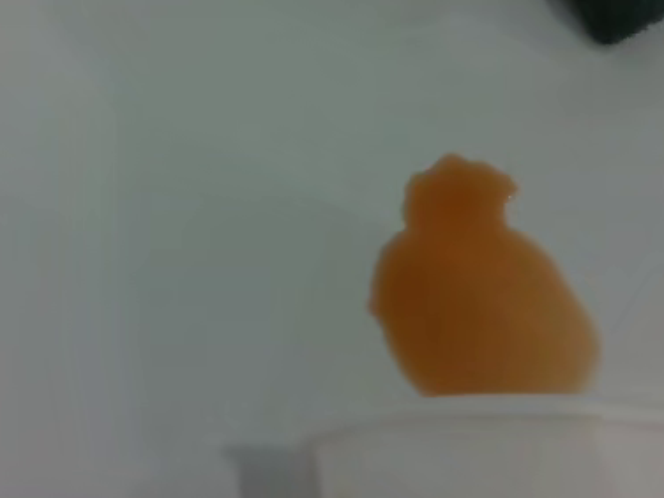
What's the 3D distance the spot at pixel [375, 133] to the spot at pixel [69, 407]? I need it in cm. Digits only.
10.0
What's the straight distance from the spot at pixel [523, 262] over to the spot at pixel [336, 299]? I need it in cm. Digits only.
4.7
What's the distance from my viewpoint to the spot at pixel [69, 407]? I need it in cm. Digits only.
21.8
